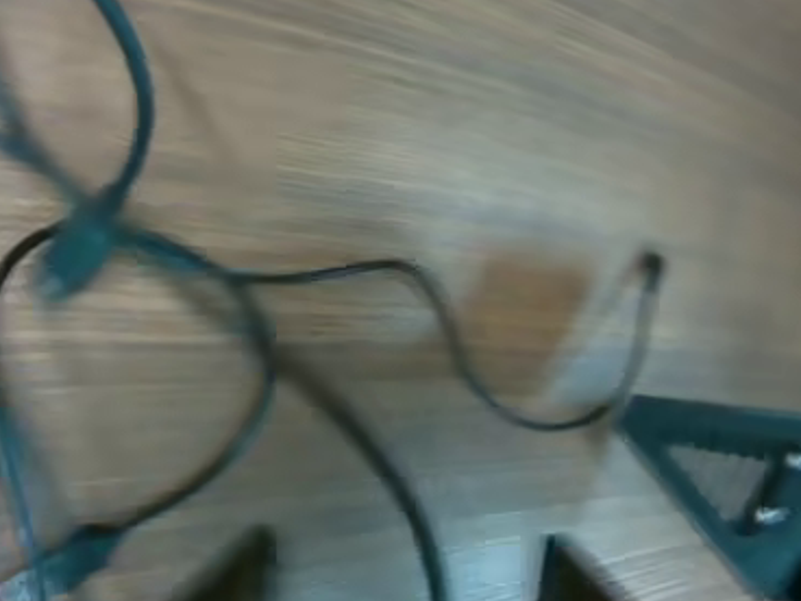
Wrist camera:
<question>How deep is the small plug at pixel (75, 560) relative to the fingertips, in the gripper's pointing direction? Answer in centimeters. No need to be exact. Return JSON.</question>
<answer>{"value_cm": 10}</answer>
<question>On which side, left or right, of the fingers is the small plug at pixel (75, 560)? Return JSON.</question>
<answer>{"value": "left"}</answer>
